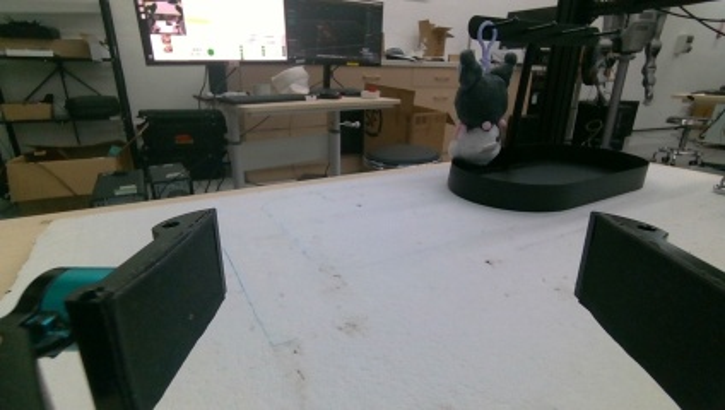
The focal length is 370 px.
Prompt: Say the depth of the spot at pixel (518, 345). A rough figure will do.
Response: 206 millimeters.

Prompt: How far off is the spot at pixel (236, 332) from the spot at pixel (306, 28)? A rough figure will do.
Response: 1393 millimeters.

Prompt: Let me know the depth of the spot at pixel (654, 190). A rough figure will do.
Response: 482 millimeters.

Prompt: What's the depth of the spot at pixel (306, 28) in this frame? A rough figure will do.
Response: 1385 millimeters.

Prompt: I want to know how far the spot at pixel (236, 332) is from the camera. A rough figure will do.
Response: 212 millimeters.

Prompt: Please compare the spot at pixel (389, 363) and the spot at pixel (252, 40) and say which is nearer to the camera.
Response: The spot at pixel (389, 363).

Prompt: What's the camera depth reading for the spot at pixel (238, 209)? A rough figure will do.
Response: 416 millimeters.

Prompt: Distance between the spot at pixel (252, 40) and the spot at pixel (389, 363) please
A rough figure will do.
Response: 1364 millimeters.

